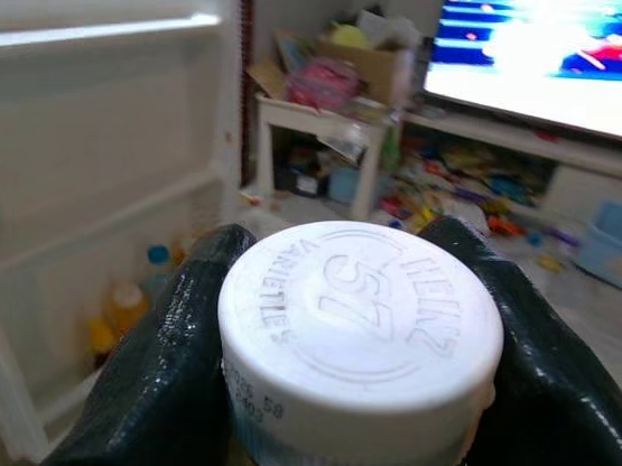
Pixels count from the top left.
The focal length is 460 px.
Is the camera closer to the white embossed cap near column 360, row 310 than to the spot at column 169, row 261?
Yes.
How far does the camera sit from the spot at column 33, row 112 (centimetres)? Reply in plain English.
The depth of the spot at column 33, row 112 is 43.6 centimetres.
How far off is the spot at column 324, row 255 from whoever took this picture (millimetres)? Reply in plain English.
From the viewpoint of this photo, the spot at column 324, row 255 is 71 millimetres away.
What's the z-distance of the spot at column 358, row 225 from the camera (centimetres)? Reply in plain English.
Relative to the camera, the spot at column 358, row 225 sits at a depth of 8.4 centimetres.
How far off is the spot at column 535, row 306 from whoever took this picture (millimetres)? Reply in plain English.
In camera coordinates, the spot at column 535, row 306 has a depth of 66 millimetres.
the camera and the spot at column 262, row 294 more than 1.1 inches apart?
Yes.
